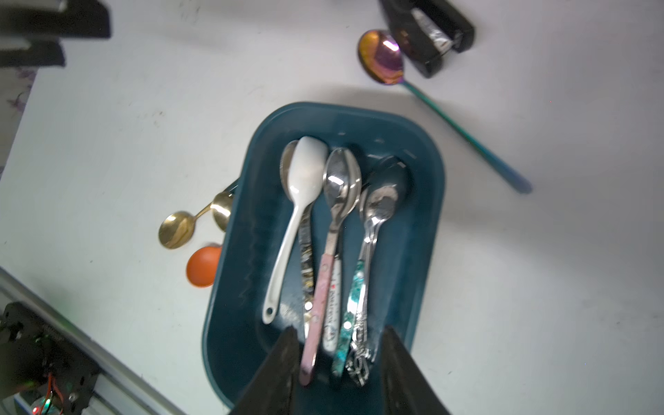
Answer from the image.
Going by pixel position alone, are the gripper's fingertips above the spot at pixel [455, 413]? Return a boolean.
True.
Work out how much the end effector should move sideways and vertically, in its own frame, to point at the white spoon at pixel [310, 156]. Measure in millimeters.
The gripper should go 23 millimeters left and 27 millimeters up.
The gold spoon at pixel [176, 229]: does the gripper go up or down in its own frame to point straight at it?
For pointing at the gold spoon at pixel [176, 229], the required vertical shift in the gripper's own frame is down.
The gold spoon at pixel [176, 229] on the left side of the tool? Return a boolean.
True
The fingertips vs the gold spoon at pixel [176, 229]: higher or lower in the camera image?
The fingertips are lower in the camera image.
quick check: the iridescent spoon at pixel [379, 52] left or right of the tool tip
Looks like right.
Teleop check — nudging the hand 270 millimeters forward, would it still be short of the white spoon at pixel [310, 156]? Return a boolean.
False
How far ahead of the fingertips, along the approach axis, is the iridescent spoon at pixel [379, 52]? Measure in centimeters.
21.6 centimeters more.
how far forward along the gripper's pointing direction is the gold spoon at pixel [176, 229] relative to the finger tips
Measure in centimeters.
Still 18.1 centimeters.
